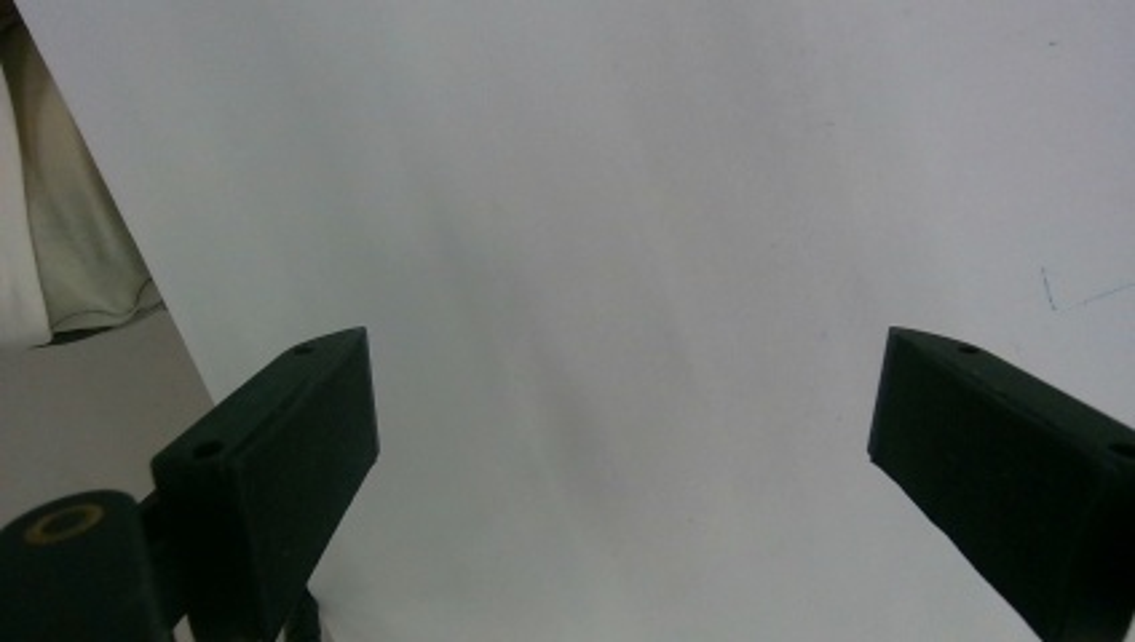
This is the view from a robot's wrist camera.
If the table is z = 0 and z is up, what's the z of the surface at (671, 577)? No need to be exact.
0 centimeters
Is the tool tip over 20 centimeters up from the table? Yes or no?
No
